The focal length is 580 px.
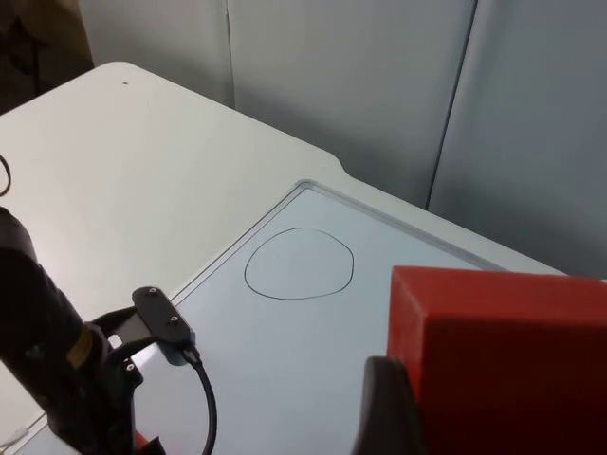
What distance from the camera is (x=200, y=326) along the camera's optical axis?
0.649m

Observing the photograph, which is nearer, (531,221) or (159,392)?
(159,392)

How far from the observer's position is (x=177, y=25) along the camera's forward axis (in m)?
1.011

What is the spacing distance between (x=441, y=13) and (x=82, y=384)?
22.54 inches

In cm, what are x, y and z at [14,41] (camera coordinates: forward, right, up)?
(221.4, -109.3, 77.2)

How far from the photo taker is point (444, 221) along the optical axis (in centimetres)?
79.7

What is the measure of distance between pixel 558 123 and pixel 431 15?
20.0 cm

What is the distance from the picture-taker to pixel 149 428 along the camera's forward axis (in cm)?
56.2

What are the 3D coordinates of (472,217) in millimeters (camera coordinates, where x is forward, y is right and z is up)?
(848, 249, 39)

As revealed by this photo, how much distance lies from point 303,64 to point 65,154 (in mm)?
382

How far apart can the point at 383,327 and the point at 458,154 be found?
29.0 cm

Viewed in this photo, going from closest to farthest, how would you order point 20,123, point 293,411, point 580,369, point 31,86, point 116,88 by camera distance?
point 580,369 < point 293,411 < point 20,123 < point 116,88 < point 31,86

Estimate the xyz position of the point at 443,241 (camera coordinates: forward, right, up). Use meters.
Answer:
(0.759, 0.185, 0.004)

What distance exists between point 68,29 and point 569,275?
1.731 metres

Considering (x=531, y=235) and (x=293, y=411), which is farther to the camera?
(x=531, y=235)

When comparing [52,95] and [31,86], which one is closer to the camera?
[52,95]

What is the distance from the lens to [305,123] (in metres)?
0.958

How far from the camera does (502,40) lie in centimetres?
67.1

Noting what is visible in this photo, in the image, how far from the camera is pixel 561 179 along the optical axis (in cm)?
72.9

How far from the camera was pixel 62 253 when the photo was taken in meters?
0.728

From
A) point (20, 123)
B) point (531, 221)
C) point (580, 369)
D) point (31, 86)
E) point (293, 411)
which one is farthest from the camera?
point (31, 86)

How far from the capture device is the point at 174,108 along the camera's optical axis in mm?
973

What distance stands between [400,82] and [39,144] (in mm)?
546
